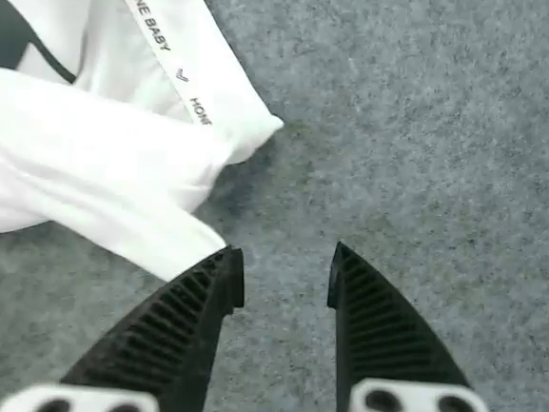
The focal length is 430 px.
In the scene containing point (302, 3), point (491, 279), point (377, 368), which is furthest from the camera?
point (491, 279)

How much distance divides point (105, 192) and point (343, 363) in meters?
0.12

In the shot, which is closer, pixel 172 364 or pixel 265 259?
pixel 172 364

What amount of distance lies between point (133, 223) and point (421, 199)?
125 mm

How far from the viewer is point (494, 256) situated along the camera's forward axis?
0.682 ft

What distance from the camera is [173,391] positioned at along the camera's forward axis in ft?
0.26

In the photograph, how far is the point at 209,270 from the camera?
0.12 meters

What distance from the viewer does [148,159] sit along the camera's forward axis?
6.56 inches

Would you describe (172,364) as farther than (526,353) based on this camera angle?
No

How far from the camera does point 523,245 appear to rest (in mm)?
208

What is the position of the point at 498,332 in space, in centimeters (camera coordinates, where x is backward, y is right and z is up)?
(-22.0, 11.2, -6.4)

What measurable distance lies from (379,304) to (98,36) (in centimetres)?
14.2

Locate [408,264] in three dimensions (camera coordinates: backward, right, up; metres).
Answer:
(-0.205, 0.063, -0.027)

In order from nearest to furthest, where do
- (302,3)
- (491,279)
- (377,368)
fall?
(377,368) < (302,3) < (491,279)

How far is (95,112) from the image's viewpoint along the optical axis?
166 mm

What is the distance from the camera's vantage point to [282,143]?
0.18 m

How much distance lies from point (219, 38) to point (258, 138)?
42 mm

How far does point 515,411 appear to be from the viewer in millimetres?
234

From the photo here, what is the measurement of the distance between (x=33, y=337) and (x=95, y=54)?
0.13m

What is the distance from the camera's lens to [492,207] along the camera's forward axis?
0.657ft

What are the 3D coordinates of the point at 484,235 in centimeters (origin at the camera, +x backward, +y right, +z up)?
(-20.4, 9.8, -1.4)

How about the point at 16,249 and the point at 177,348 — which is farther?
the point at 16,249

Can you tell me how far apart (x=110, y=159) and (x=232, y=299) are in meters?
0.08
